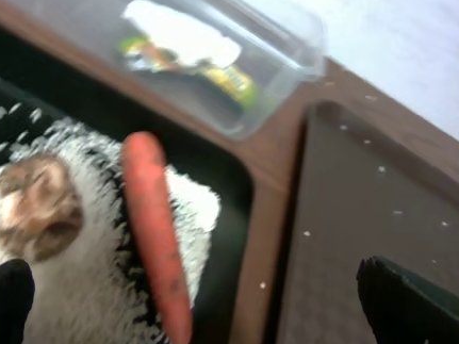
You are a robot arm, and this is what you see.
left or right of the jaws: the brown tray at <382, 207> right
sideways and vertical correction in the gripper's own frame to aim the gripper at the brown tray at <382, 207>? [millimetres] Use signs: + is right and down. (193, 135)
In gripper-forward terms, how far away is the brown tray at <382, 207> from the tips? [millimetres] 227
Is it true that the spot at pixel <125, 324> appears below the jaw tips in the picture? yes
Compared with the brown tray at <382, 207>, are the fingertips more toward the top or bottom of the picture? bottom
